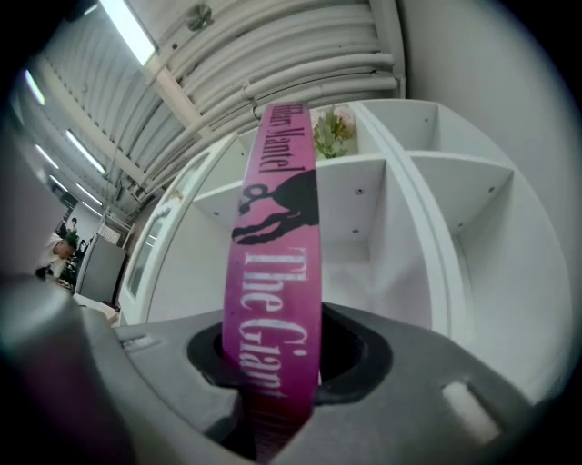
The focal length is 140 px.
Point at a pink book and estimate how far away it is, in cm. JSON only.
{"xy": [272, 299], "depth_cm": 5.5}
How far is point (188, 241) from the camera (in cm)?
27.6
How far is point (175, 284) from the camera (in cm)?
23.3
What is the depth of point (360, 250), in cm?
33.6
